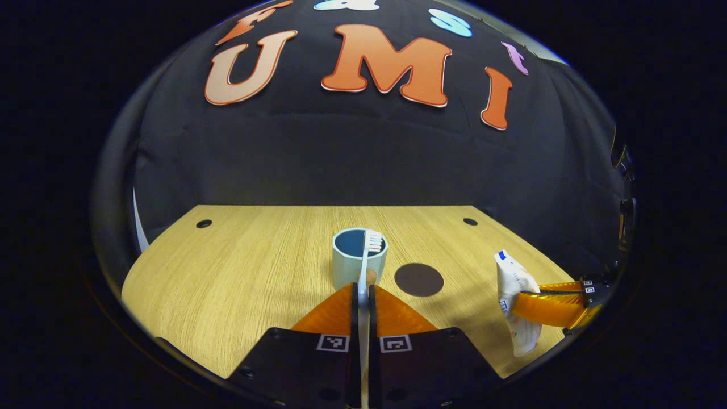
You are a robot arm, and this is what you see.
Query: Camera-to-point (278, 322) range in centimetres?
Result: 20.5
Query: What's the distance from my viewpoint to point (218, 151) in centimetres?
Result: 42.4
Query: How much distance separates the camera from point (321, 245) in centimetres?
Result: 42.7
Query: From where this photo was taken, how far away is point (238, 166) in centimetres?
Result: 47.1
